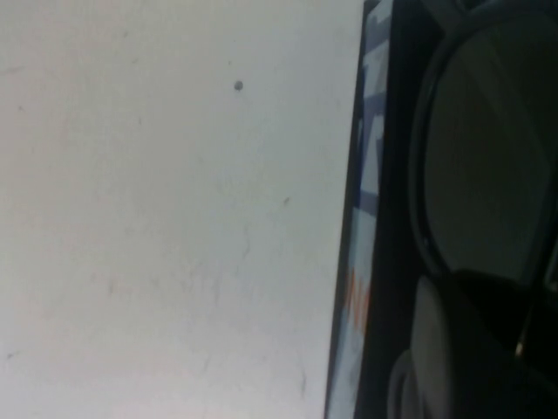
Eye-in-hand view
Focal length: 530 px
Input: Distance from the spot at (151,315) to the spot at (318,133) in inches? Answer in a sentence.
Output: That's roughly 3.9 in.
Input: please estimate depth for the spot at (222,24)
(Unit: inches) Tell me briefly.
Output: About 8.1 in.
Input: Estimate the distance from the camera to the spot at (226,38). (Unit: inches) Tell me briefly.
Output: Roughly 8.1 in from the viewpoint.
Input: Estimate how far from the lens the spot at (151,315) is. (Unit: inches) Tell me briefly.
Output: About 8.4 in.
Input: distance the spot at (226,38) and the spot at (258,269)
(Unit: inches) Tell me briefly.
Output: About 3.6 in.
Input: What's the distance to the spot at (211,228) from the camera position in inches? Tell me briefly.
Output: Depth: 8.3 in.
Input: Could you estimate how far the spot at (258,269) is from the camera in inches? Answer in a sentence.
Output: It's about 8.5 in away.
Input: The spot at (47,145) from the spot at (222,24), distance in inches? Tell me briefly.
Output: Just about 3.2 in.
